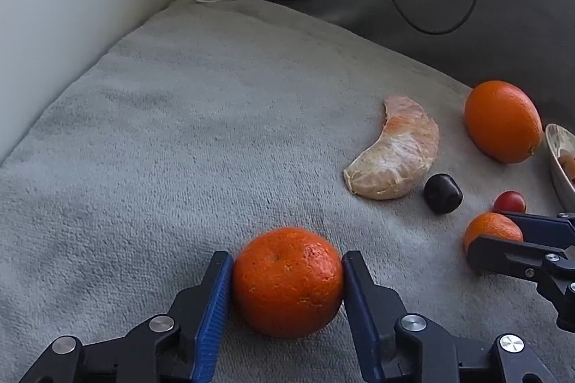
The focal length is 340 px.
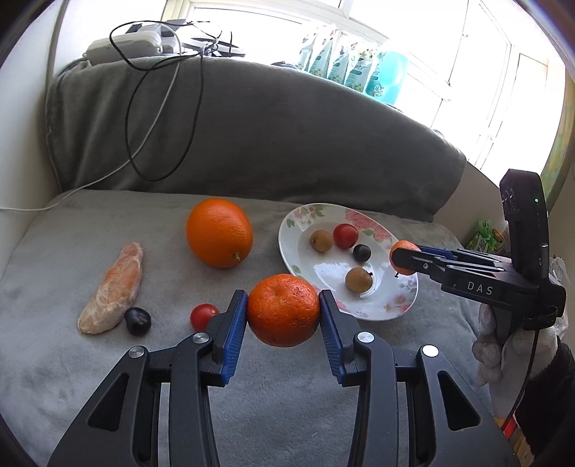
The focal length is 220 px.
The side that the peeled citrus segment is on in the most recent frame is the left.
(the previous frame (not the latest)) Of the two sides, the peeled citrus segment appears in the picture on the right.
